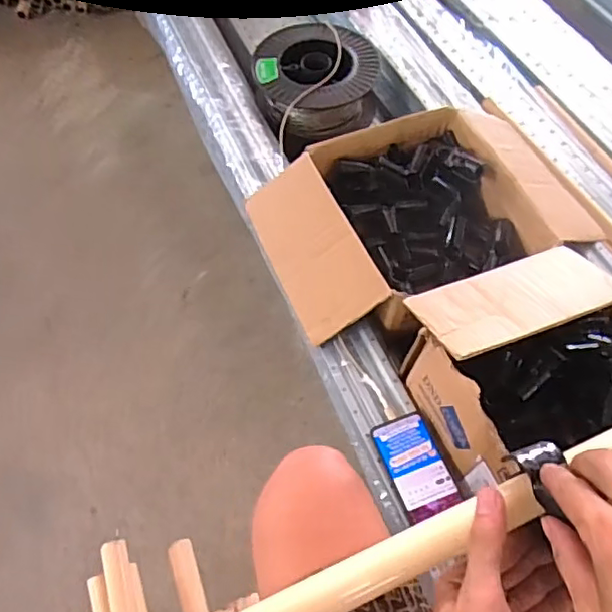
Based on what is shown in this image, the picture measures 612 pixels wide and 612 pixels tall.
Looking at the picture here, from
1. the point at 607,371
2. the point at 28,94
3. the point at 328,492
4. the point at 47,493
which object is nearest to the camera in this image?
the point at 328,492

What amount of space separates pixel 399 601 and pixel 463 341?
401 mm

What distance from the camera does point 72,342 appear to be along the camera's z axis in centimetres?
106.4

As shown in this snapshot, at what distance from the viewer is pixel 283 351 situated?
3.359 ft

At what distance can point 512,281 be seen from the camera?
0.814 m

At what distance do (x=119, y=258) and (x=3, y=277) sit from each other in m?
0.241

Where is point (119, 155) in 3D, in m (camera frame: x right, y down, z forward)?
(-0.397, -0.322, 1.272)

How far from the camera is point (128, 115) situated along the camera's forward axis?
52.65 inches

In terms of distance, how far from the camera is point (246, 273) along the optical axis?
1.096 meters

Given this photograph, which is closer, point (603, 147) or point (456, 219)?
point (456, 219)

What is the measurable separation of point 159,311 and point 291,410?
12.05 inches

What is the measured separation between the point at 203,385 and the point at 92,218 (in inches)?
17.60

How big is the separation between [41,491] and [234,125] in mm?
687

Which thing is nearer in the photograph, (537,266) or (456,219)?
(537,266)

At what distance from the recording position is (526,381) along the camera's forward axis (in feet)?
2.641

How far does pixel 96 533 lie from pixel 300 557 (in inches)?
23.54

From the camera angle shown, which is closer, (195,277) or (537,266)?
(537,266)

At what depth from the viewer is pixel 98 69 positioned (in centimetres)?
141.5

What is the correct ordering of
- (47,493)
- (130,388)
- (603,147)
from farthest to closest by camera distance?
1. (603,147)
2. (130,388)
3. (47,493)

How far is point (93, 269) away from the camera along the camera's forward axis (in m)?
1.141

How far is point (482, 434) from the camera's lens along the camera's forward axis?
713 millimetres

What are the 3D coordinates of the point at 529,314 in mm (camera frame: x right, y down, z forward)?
(283, 11, 756)

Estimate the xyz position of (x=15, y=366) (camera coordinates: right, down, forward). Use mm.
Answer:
(-516, 108, 1059)
